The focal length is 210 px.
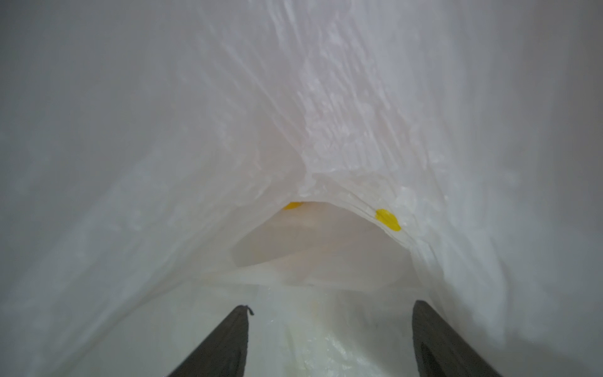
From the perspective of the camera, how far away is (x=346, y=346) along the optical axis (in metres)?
0.13

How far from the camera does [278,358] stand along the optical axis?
0.16 m

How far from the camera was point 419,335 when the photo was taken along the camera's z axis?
0.279 ft

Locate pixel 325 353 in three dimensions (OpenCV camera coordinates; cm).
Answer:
(1.1, 10.1, 13.5)

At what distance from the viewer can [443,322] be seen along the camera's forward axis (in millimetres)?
75

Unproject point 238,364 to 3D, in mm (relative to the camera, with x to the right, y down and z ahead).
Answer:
(-29, 68, 85)

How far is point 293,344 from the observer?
0.512 ft

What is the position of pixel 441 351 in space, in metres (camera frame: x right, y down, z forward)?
(0.044, 0.052, 0.070)

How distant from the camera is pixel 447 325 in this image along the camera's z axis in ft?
0.24

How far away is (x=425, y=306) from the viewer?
0.08 metres

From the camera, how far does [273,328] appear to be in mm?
167

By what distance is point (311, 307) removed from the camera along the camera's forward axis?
0.16 meters
